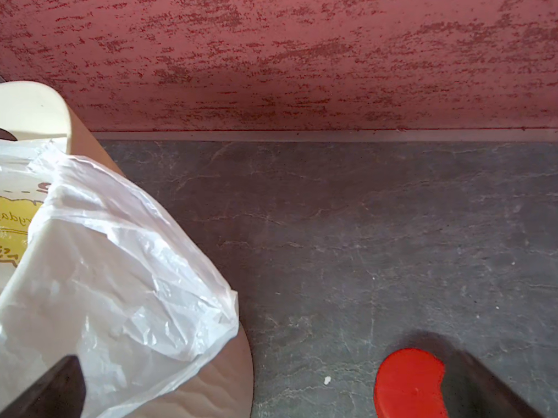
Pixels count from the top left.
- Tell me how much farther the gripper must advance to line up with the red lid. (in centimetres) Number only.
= 13.0
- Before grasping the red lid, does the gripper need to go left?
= nope
